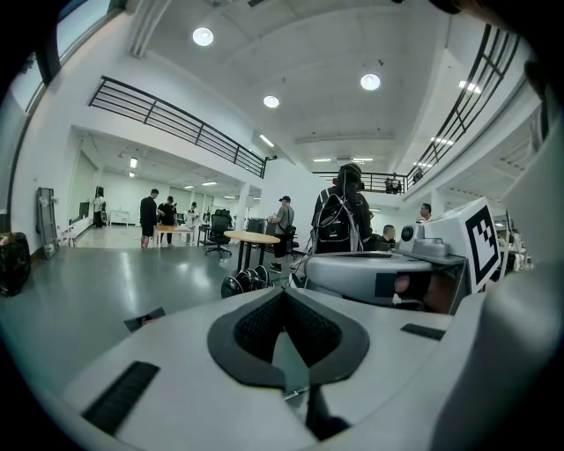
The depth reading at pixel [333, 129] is 5.6 meters.
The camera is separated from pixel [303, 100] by 4.1 meters.
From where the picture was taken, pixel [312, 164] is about 8.9 meters away.
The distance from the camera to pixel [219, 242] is 3.0 meters.
